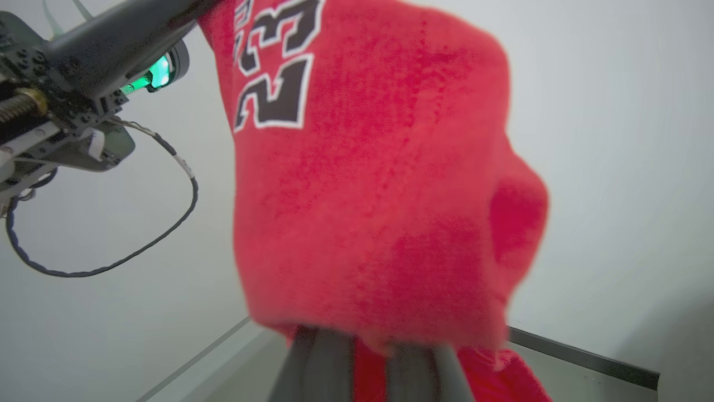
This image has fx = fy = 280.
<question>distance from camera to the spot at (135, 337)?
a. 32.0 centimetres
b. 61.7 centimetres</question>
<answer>b</answer>
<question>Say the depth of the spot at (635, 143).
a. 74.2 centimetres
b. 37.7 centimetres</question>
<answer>b</answer>
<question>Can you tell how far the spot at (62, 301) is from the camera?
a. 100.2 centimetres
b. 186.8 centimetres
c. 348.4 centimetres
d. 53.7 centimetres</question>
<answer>d</answer>
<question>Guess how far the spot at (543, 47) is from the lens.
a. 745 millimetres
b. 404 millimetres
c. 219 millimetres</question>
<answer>b</answer>
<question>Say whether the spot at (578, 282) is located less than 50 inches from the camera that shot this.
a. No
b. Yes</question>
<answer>b</answer>
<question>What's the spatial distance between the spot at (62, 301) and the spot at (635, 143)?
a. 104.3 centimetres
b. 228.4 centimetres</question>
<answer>a</answer>
